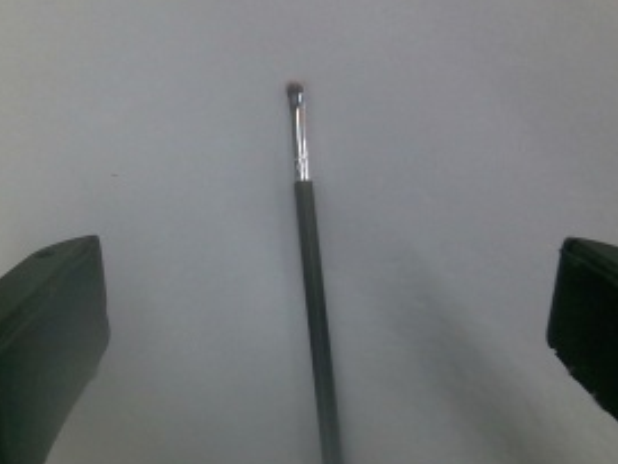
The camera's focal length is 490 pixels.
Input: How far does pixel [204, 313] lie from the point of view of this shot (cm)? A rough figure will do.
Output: 15 cm
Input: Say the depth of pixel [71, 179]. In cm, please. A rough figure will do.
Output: 17 cm
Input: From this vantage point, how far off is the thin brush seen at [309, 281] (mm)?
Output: 153 mm
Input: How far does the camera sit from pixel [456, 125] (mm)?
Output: 160 mm
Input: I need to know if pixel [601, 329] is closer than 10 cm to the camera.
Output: yes
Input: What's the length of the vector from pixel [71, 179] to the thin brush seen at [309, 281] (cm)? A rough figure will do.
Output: 9 cm
